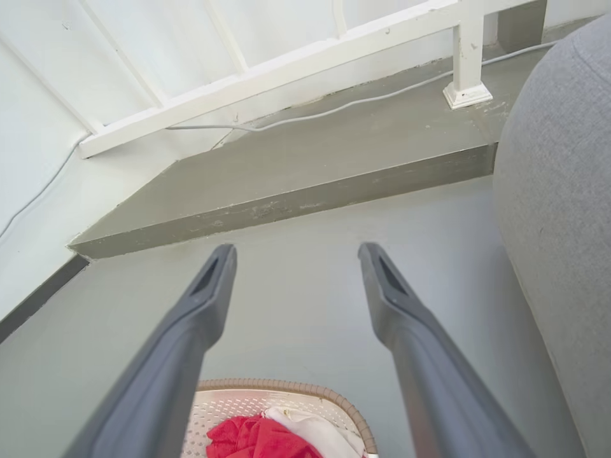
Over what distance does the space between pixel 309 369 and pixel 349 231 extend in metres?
0.250

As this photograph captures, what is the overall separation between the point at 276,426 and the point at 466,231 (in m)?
0.394

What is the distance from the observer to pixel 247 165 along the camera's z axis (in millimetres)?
710

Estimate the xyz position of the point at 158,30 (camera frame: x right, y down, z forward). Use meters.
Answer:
(-0.338, -0.461, 0.685)

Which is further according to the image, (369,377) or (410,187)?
(410,187)

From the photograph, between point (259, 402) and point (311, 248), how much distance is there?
11.20 inches

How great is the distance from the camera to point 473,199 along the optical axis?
53.4cm

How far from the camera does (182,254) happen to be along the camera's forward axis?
0.707 metres

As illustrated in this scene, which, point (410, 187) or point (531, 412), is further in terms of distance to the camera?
point (410, 187)

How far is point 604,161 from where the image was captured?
0.194m

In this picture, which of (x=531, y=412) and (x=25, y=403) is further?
(x=25, y=403)

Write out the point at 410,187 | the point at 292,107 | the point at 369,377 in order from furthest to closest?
the point at 292,107 > the point at 410,187 > the point at 369,377

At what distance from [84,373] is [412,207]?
0.715 metres

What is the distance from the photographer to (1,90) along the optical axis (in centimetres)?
55.5

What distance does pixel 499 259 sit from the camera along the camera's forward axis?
458 mm

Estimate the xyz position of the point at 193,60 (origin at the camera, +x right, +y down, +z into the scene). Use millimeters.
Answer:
(-275, -416, 743)

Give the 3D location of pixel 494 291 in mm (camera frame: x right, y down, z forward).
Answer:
(256, 85, 434)

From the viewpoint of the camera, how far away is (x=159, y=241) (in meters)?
0.740

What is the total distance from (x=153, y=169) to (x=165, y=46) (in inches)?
12.18

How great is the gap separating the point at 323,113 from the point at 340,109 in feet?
0.134

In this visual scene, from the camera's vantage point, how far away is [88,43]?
61.8 cm

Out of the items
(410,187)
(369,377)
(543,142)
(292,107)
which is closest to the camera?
(543,142)

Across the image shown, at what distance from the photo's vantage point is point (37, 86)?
59.2 centimetres
